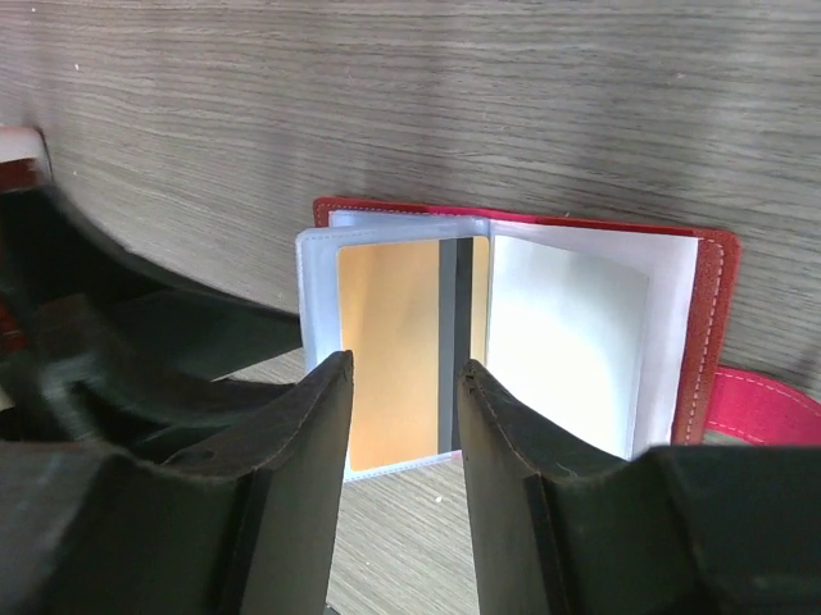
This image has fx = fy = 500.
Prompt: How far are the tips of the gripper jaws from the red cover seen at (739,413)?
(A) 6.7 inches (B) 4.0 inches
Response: B

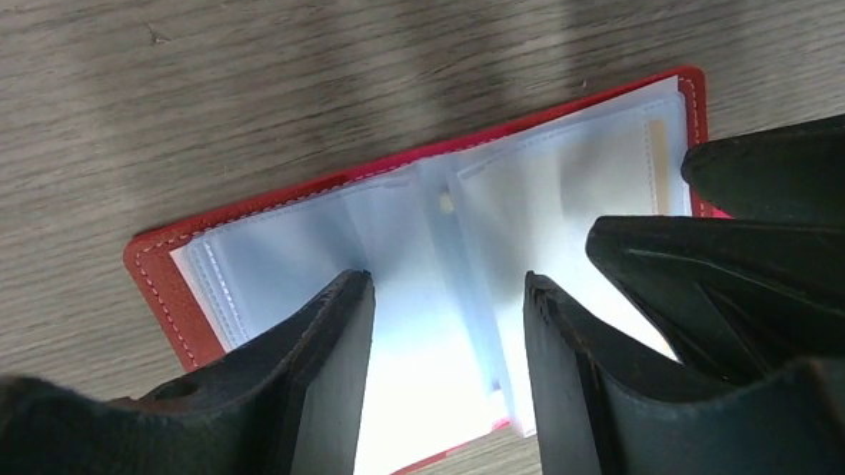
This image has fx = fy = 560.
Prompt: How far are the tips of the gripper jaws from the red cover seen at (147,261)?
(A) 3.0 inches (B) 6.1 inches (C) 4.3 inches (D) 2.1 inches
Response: A

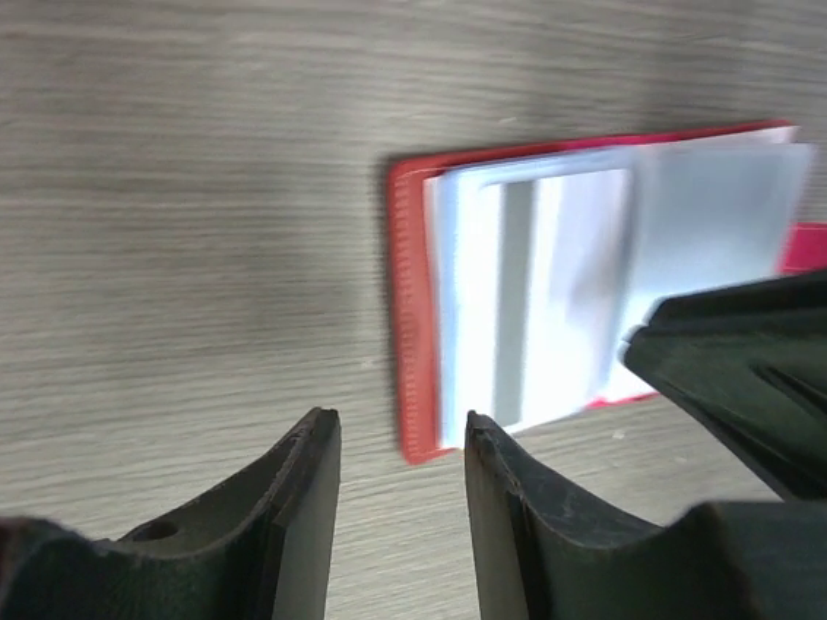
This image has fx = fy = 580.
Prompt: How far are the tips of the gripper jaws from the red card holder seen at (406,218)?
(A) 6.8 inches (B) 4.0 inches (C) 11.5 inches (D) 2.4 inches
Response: D

